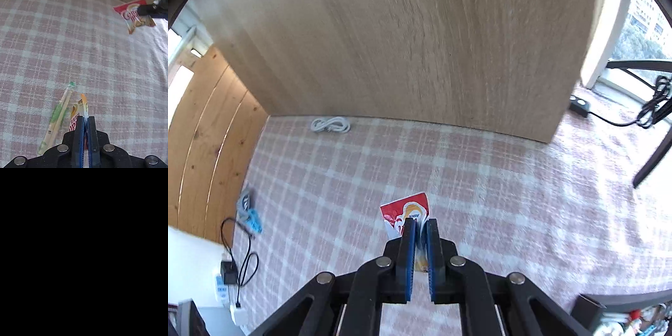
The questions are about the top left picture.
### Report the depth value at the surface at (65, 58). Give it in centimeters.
The surface at (65, 58) sits 23 cm from the camera.

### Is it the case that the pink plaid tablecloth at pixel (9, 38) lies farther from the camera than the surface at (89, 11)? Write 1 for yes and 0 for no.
0

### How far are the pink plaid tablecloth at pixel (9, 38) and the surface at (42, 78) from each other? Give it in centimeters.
The distance of the pink plaid tablecloth at pixel (9, 38) from the surface at (42, 78) is about 9 cm.

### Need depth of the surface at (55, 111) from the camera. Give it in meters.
From the viewpoint of this photo, the surface at (55, 111) is 0.19 m away.

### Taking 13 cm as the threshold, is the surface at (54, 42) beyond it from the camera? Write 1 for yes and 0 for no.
1

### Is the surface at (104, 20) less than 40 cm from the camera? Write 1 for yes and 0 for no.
1

